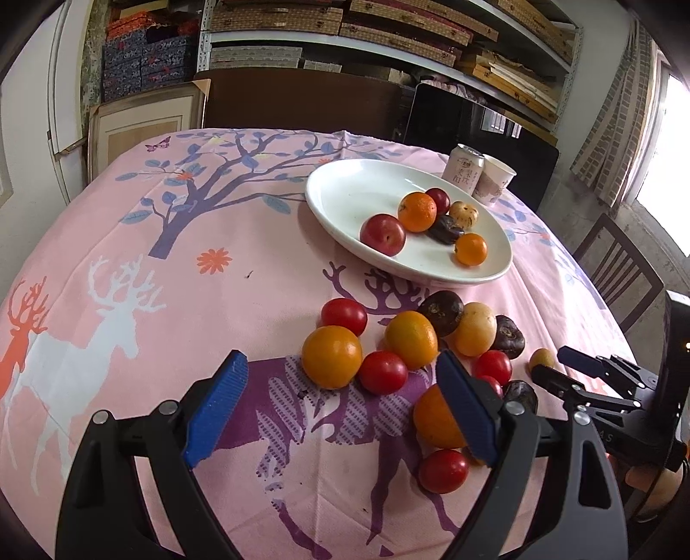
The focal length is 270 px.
| the pink tablecloth at (x=130, y=241) camera distance | 207 mm. |
| farther of the spot at (x=178, y=269) and the orange citrus at (x=331, y=356) | The spot at (x=178, y=269). |
| estimated depth of the red tomato at (x=383, y=371) | 151 mm. |
| camera-to-spot at (x=166, y=228) distance | 230 mm. |
| the spot at (x=265, y=365) depth from viewpoint | 163 mm. |
| the spot at (x=384, y=224) range from camera | 223 mm. |
| distance camera to the spot at (x=399, y=146) | 552 mm. |
